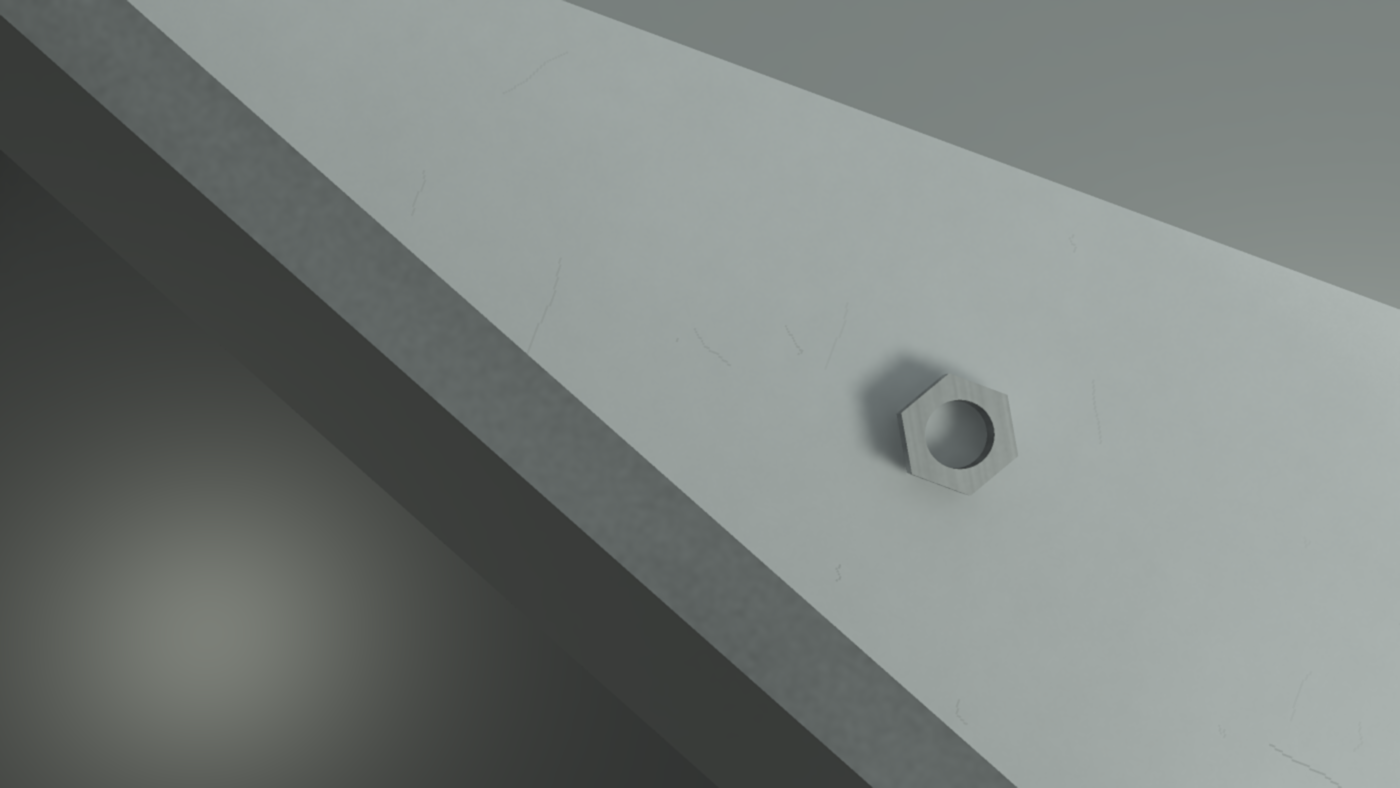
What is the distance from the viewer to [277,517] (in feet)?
0.954

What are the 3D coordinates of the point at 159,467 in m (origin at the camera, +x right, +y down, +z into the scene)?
(-0.082, 0.011, 0.291)

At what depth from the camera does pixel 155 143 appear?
12.9 centimetres

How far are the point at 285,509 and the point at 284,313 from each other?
0.566 feet

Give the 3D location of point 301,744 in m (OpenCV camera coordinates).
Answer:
(-0.061, 0.053, 0.290)

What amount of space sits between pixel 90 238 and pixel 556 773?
108 millimetres

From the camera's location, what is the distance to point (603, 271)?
11.58 inches

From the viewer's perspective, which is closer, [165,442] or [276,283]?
[276,283]

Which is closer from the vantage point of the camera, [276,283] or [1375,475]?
[276,283]

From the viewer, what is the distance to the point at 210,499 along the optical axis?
29.1 centimetres

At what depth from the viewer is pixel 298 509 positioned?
291 mm

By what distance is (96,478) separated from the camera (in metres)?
0.291

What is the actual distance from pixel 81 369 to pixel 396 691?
2.71 inches

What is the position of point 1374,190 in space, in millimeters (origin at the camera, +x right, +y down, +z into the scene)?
(407, -123, 1154)

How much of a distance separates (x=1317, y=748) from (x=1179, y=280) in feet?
0.244

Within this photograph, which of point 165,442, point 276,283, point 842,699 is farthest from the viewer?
point 165,442

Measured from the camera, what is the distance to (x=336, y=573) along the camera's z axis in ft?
0.953

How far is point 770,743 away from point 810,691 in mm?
28

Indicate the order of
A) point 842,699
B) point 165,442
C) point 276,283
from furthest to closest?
point 165,442 → point 842,699 → point 276,283

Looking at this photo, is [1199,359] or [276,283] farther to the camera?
[1199,359]

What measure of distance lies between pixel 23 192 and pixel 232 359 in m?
0.041

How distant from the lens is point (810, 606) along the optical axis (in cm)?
28.6

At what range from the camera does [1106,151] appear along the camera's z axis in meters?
1.156
